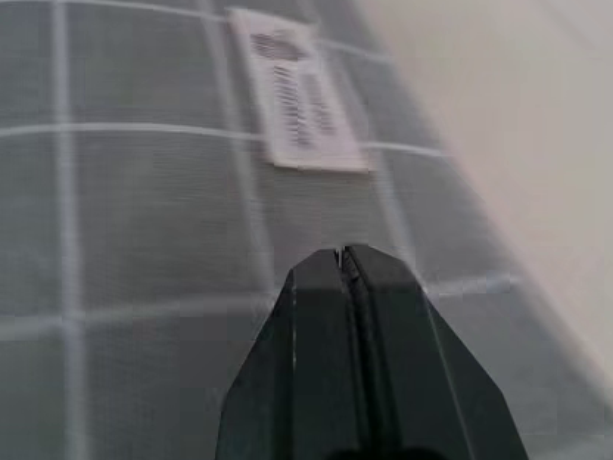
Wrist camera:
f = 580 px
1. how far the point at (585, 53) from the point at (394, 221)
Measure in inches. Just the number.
7
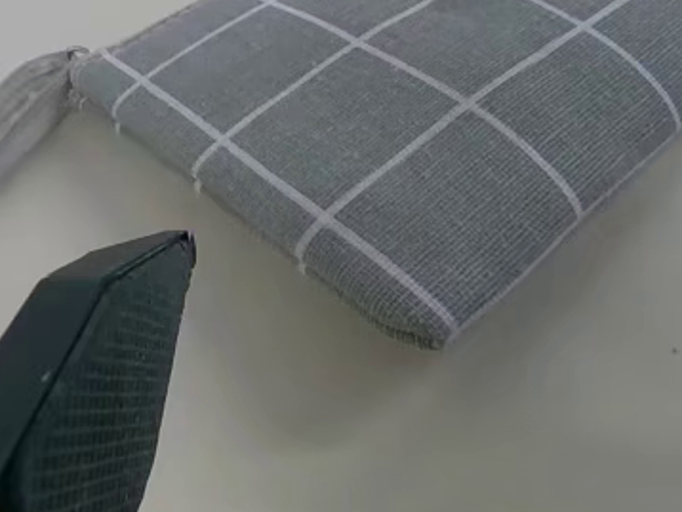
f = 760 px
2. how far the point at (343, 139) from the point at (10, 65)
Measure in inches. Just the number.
5
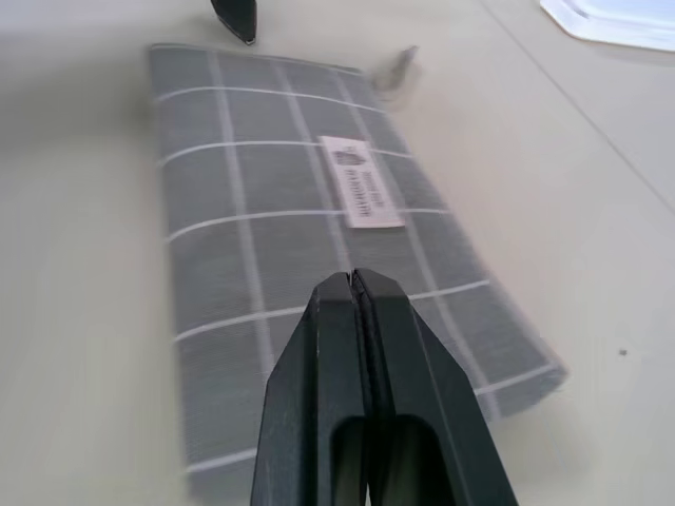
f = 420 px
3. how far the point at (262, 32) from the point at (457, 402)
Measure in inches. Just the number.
12
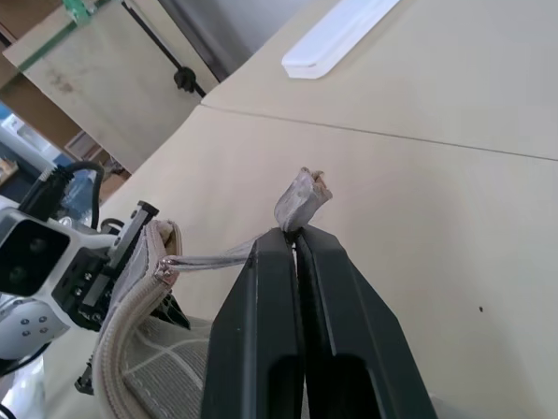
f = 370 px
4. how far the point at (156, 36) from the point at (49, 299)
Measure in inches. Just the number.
43
